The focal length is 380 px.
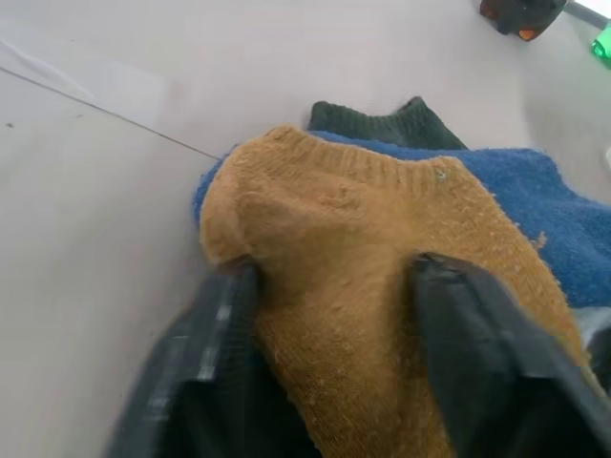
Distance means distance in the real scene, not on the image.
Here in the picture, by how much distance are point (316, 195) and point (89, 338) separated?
0.074 m

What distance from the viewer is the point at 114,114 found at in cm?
15.0

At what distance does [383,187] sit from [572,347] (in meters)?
0.065

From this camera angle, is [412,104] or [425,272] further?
[412,104]

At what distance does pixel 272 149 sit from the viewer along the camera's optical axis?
10.9 cm

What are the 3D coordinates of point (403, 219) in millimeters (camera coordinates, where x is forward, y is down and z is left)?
(107, -2, -29)

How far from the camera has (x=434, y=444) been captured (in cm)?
8.1

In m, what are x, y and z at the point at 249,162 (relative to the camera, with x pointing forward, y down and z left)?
(0.104, -0.018, 0.014)

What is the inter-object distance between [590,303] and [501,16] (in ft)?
1.081

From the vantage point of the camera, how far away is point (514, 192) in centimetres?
13.0

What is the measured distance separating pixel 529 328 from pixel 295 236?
0.169ft

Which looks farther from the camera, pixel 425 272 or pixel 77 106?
pixel 77 106

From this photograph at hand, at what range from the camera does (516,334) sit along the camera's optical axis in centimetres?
6.2

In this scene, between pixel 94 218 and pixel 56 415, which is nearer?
pixel 56 415

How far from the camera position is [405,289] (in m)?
0.094

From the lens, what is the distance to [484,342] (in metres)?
0.063

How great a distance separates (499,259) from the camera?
104 mm

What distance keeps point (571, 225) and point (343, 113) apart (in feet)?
0.354

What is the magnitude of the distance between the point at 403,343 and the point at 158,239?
0.083 metres

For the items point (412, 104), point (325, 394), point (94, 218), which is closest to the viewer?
point (325, 394)

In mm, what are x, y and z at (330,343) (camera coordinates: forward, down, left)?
(87, 27, -7)

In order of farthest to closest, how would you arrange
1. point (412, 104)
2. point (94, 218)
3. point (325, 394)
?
1. point (412, 104)
2. point (94, 218)
3. point (325, 394)

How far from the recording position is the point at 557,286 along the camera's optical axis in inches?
4.00
